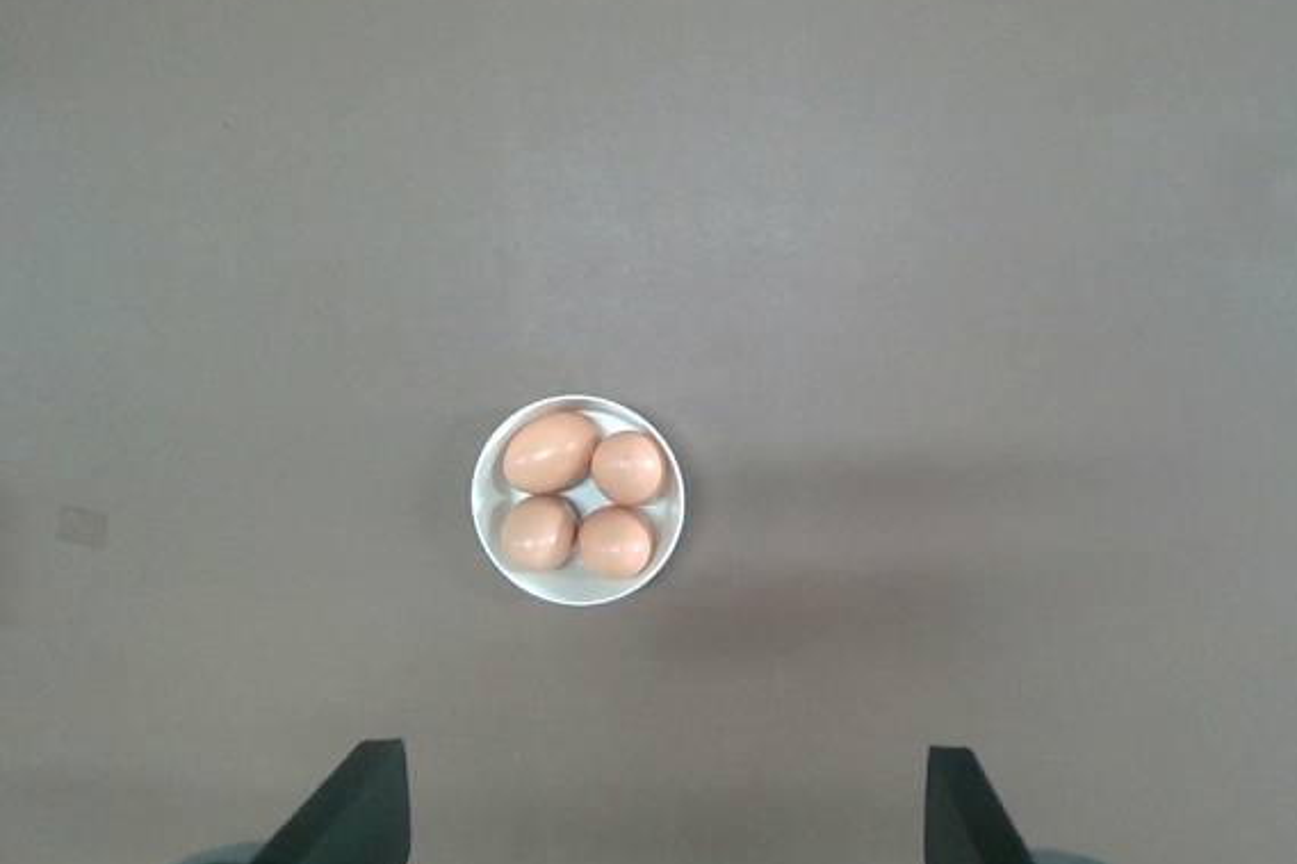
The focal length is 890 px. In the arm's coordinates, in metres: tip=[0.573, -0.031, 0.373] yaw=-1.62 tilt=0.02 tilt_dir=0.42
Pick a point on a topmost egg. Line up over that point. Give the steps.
Topmost egg: at (550, 454)
Spot straight below the gripper: (717, 484)
Error right in the image: about -0.093 m
Error up in the image: about 0.023 m
Image right, in the arm's axes = (cos(yaw), sin(yaw)) = (cos(-1.62), sin(-1.62)) = (-0.049, -0.999)
Image up, in the arm's axes = (-sin(yaw), cos(yaw)) = (0.999, -0.049)
Move = error right * image right + error up * image up = -0.093 * (-0.049, -0.999) + 0.023 * (0.999, -0.049) = (0.028, 0.092) m
Goal = tip + move = (0.573, -0.031) + (0.028, 0.092) = (0.601, 0.061) m
Length of the move = sqrt(0.028^2 + 0.092^2) = 0.096 m
Lined up already (within 0.02 m)? 0.096 >= 0.02, so no
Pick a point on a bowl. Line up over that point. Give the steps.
Bowl: at (575, 584)
Spot straight below the gripper: (717, 484)
Error right in the image: about -0.082 m
Error up in the image: about -0.052 m
Image right, in the arm's axes = (cos(yaw), sin(yaw)) = (cos(-1.62), sin(-1.62)) = (-0.049, -0.999)
Image up, in the arm's axes = (-sin(yaw), cos(yaw)) = (0.999, -0.049)
Move = error right * image right + error up * image up = -0.082 * (-0.049, -0.999) + (-0.052) * (0.999, -0.049) = (-0.048, 0.084) m
Goal = tip + move = (0.573, -0.031) + (-0.048, 0.084) = (0.525, 0.053) m
Length of the move = sqrt((-0.048)^2 + 0.084^2) = 0.097 m
Lined up already (within 0.02 m)? 0.097 >= 0.02, so no
